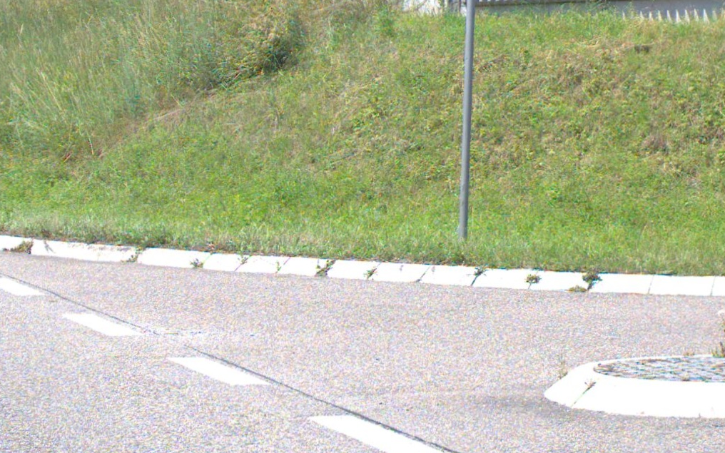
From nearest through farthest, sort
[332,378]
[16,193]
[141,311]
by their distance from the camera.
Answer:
1. [332,378]
2. [141,311]
3. [16,193]

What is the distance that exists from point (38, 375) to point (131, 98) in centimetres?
1848

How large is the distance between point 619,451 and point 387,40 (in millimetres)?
20923

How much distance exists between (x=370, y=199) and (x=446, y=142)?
1.49m

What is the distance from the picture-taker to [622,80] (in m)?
28.3

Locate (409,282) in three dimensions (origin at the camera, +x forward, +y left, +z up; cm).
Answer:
(1975, -38, -44)

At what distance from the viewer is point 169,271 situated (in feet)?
67.6

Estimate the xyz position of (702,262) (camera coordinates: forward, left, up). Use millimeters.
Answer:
(20084, -2787, -294)

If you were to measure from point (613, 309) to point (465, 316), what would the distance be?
1.19 m

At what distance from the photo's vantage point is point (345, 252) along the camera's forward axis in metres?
21.4

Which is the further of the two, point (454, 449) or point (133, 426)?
point (133, 426)

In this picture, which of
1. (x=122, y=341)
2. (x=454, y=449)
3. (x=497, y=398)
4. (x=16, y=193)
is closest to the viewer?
(x=454, y=449)

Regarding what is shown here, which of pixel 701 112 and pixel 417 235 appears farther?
pixel 701 112

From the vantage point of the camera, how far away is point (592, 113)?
2768cm

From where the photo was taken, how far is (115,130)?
31.9 metres

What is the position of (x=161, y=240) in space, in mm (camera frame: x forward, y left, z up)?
(23158, 1905, -132)

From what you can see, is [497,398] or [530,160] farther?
[530,160]

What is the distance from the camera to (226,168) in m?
29.3

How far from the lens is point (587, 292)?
62.4ft

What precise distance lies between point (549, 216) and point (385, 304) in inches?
276

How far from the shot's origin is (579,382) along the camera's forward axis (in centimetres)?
1291

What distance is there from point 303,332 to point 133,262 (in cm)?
551

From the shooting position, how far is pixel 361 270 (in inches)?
818
